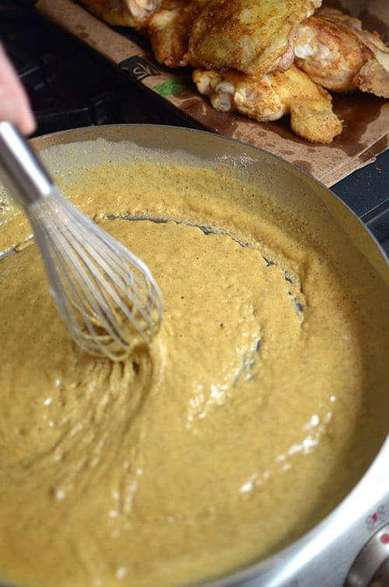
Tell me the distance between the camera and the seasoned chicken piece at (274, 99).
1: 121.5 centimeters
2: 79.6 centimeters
2
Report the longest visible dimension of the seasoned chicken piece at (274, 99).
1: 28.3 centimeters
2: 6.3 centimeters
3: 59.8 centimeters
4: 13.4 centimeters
4
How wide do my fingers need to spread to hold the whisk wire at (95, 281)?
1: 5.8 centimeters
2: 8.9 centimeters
1
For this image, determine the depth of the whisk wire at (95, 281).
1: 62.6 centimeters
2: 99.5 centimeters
1
